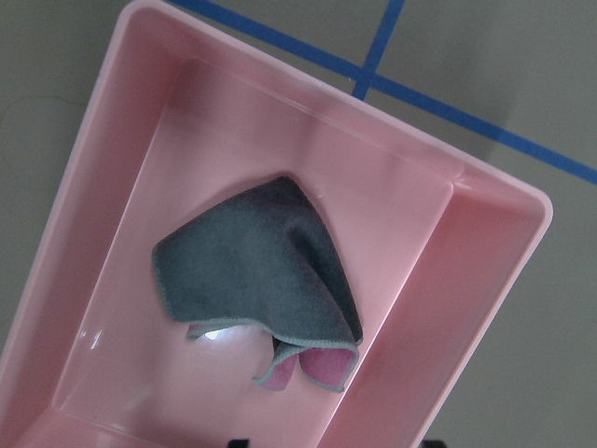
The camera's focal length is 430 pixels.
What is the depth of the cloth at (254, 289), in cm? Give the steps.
Real size ≈ 14.4 cm
Edge pixels: (219, 203), (290, 376)
Size in pixels = sqrt((290 - 219)^2 + (376 - 203)^2) = 187 px
Depth = focal length * real size / size in pixels = 430 * 14.4 / 187 = 33.1 cm
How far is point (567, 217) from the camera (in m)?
0.347
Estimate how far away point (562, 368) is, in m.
0.380
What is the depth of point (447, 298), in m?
0.294
